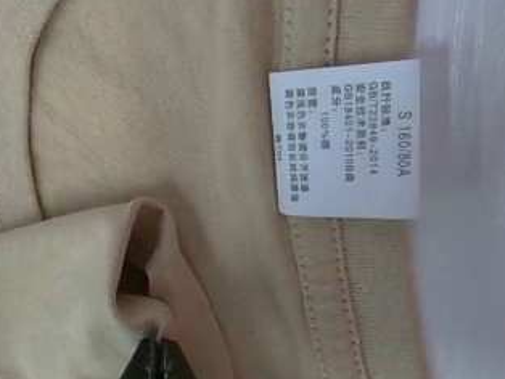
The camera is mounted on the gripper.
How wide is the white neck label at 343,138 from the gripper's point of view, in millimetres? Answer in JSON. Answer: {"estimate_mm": 29}
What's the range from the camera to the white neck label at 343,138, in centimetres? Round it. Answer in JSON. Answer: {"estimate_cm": 13}
